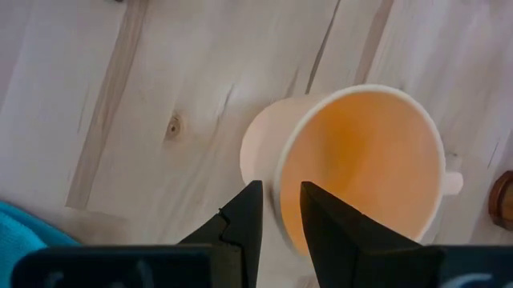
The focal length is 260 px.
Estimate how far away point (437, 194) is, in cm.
12.2
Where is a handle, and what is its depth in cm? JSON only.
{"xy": [453, 177], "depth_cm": 14.4}
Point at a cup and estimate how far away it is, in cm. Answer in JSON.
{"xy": [351, 140], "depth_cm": 16.5}
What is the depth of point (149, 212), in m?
0.18
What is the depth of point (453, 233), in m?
0.26
